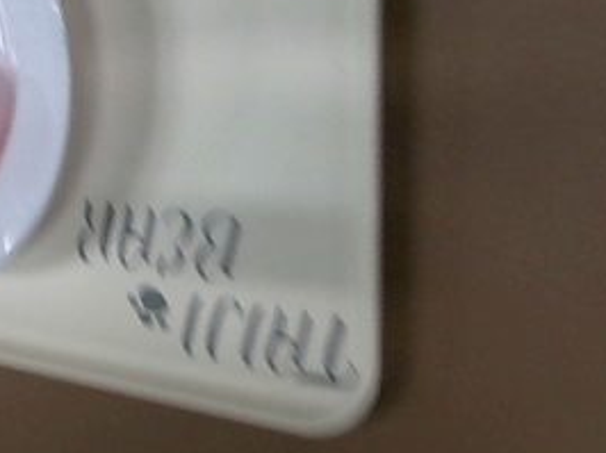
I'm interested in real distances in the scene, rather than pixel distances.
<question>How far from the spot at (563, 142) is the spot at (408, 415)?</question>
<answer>5.0 inches</answer>
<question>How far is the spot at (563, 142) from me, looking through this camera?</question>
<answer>11.8 inches</answer>
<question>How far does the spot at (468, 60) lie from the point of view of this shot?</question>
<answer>12.0 inches</answer>
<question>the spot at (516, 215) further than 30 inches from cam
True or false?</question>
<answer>false</answer>
